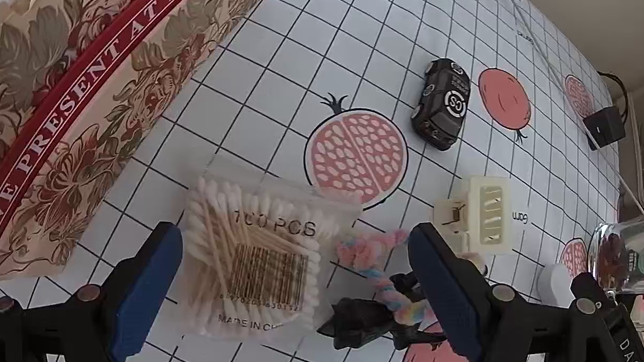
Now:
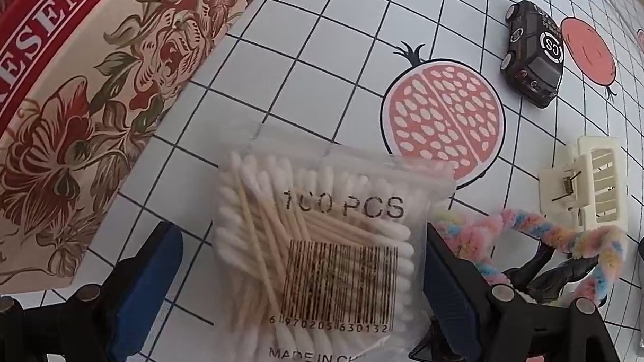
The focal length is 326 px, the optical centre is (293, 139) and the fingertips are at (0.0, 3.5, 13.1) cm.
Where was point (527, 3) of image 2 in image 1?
[444, 62]
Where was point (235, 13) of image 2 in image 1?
[199, 62]
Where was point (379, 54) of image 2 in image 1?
[309, 103]
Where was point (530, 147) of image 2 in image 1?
[429, 181]
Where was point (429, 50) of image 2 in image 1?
[350, 100]
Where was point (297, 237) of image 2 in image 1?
[241, 242]
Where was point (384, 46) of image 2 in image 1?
[313, 97]
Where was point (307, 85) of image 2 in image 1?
[250, 126]
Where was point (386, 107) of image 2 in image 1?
[309, 147]
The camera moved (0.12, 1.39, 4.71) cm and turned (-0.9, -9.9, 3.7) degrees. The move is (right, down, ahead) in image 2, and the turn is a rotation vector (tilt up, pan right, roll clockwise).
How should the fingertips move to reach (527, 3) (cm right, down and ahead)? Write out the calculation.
In image 1: (444, 62)
Lens distortion: too large to triangulate
Estimated depth ≈ 14.6 cm
Right of the camera ≈ 14.1 cm
Down from the camera ≈ -8.2 cm
From the fingertips = (right, down, depth) - fingertips = (14.1, -8.2, 14.6) - (0.0, 3.5, 13.1) = (14.1, -11.7, 1.5) cm
Would the fingertips close on that exact spot? no
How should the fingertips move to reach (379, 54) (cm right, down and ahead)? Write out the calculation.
In image 1: (309, 103)
Lens distortion: too large to triangulate
Estimated depth ≈ 14.9 cm
Right of the camera ≈ 4.1 cm
Down from the camera ≈ -4.1 cm
From the fingertips = (right, down, depth) - fingertips = (4.1, -4.1, 14.9) - (0.0, 3.5, 13.1) = (4.1, -7.6, 1.8) cm
Would the fingertips close on that exact spot? no
